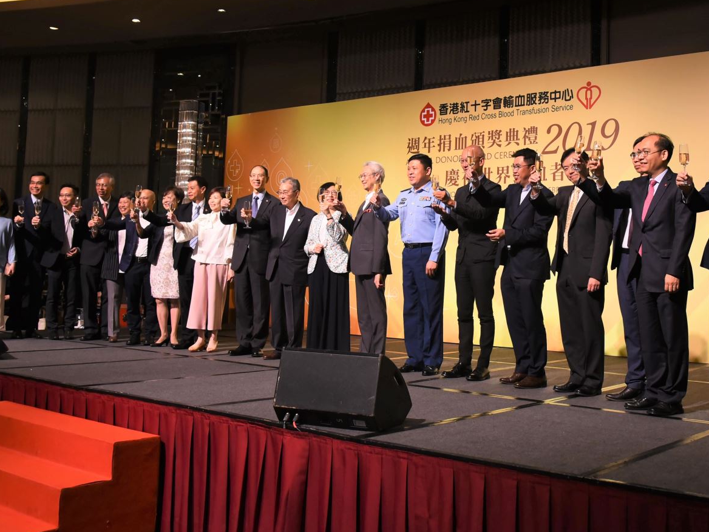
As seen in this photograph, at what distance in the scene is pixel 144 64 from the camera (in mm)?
10218

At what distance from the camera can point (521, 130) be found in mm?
7155

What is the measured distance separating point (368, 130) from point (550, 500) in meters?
6.56

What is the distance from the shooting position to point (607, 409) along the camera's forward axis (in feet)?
11.3

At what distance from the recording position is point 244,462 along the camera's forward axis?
294 centimetres

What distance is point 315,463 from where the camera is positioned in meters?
2.73

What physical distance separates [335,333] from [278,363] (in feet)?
1.55

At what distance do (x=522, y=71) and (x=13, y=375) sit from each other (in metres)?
5.87

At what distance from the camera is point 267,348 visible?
21.0 ft

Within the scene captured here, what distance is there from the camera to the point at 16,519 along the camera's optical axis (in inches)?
111

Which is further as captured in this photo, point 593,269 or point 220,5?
point 220,5

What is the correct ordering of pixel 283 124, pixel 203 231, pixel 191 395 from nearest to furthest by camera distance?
pixel 191 395, pixel 203 231, pixel 283 124

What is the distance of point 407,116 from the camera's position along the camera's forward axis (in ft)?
26.2

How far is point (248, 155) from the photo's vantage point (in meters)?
9.43

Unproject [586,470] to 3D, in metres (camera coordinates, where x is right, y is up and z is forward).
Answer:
(0.73, -0.64, 2.24)

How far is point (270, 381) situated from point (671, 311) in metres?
2.18

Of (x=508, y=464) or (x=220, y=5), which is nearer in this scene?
(x=508, y=464)

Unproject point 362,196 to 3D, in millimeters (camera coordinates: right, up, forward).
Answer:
(96, 796, 8262)

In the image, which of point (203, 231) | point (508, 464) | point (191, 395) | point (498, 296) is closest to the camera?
point (508, 464)

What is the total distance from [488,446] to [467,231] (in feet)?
7.15

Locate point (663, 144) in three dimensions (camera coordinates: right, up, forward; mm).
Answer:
(1536, 605, 3519)

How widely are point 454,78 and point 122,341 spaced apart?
4.60 m

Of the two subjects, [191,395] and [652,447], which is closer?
[652,447]
